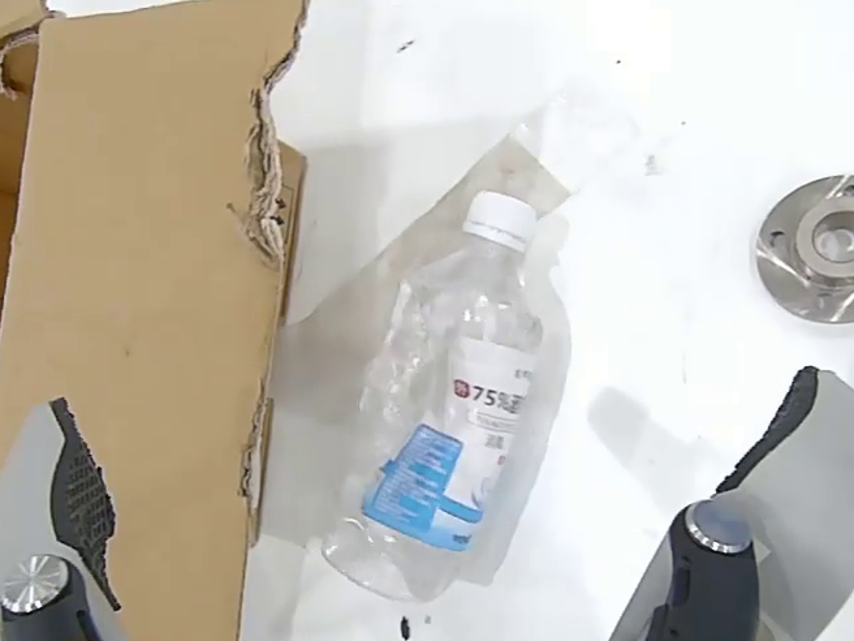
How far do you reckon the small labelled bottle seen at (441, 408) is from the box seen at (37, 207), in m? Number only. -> 0.176
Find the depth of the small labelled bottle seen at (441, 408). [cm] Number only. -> 27.4
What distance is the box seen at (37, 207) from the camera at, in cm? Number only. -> 23.9
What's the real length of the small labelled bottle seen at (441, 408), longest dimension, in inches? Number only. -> 8.3
